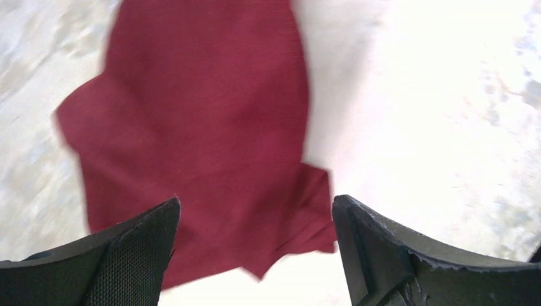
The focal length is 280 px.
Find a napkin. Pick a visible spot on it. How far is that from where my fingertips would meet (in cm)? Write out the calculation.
Where the fingertips would meet: pixel (260, 202), depth ≈ 14.8 cm
Napkin: pixel (204, 127), depth ≈ 25.6 cm
Forward = object depth - fingertip depth = 25.6 - 14.8 = 10.8 cm
Right of the fingertips ≈ -5.8 cm
Down from the fingertips ≈ -5.1 cm
Distance = sqrt(forward^2 + right^2 + down^2) = sqrt(10.8^2 + (-5.8)^2 + (-5.1)^2) = 13.3 cm
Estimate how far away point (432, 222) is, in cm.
27.0
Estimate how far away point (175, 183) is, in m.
0.254
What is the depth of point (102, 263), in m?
0.077
